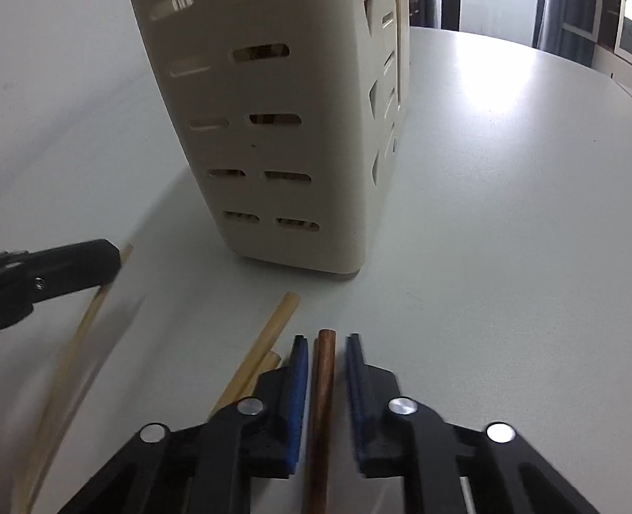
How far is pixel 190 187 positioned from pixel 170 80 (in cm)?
13.6

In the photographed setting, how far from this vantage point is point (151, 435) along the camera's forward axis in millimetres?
60

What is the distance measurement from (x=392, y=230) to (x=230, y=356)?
0.343 feet

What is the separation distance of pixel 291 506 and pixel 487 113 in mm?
339

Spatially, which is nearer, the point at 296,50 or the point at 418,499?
the point at 418,499

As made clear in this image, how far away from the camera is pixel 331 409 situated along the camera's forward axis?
0.352 feet

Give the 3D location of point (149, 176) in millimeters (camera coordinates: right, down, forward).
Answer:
(-147, -72, 246)

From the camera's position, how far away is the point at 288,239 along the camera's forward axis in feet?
0.449

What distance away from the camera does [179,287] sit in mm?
158

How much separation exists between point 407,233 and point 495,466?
0.426 ft

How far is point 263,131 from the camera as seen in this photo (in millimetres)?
99

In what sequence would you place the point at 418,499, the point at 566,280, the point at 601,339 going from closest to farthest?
the point at 418,499 → the point at 601,339 → the point at 566,280

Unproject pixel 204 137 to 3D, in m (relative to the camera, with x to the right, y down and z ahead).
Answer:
(-0.042, -0.045, 0.107)

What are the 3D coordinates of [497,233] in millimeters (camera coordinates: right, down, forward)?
(104, -14, 160)

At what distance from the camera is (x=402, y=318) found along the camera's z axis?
5.30 inches

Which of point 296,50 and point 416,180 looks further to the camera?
point 416,180

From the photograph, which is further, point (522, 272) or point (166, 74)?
point (522, 272)

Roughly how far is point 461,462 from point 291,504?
0.066 meters

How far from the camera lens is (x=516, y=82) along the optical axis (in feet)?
1.059

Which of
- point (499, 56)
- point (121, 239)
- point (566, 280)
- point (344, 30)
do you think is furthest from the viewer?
point (499, 56)

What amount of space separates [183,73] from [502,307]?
16.6 centimetres

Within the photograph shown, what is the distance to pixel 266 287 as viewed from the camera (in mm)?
151

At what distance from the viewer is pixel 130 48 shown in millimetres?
627
